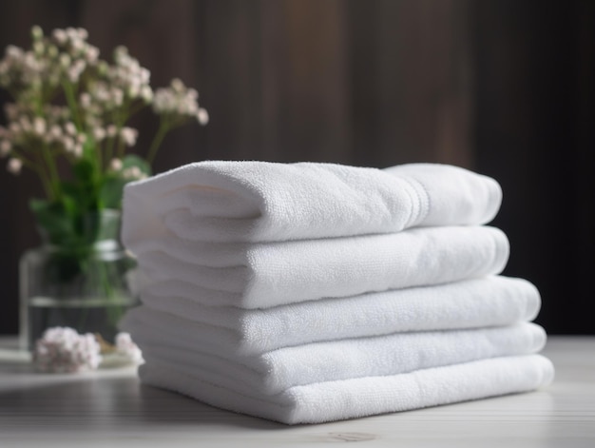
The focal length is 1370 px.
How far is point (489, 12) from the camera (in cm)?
170.3
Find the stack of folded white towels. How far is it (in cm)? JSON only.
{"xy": [327, 287], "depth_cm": 103.0}
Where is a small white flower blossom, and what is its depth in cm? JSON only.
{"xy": [66, 351], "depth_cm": 126.3}
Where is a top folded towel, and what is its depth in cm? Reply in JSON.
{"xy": [305, 201], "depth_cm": 101.3}
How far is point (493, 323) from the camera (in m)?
1.144
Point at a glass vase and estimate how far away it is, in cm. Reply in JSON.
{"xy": [77, 282], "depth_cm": 133.5}
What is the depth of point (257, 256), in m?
0.997
